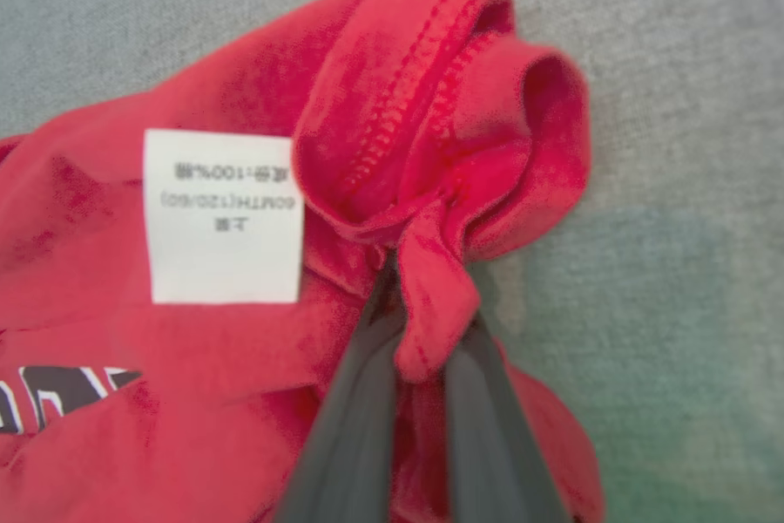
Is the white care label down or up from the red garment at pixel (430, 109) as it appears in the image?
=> down
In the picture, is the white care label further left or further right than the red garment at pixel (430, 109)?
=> left
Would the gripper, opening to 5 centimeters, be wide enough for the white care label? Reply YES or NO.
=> YES
